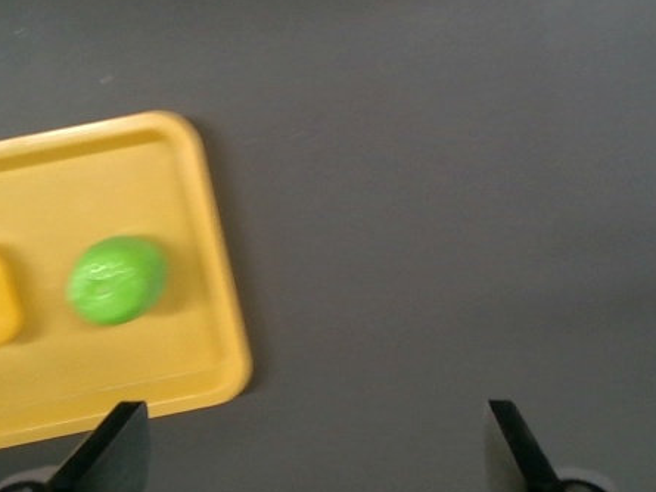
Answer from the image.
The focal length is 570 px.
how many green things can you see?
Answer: just one
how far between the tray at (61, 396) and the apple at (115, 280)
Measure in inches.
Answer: 6.1 inches
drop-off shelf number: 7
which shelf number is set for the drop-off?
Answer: shelf 7
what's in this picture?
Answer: a yellow tray on a dark grey surface, holding a shiny green round object and a yellow object that's partly cut off at the left, with two dark gripper fingers at the bottom.
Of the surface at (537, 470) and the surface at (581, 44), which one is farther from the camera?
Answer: the surface at (581, 44)
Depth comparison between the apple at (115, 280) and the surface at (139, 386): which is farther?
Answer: the surface at (139, 386)
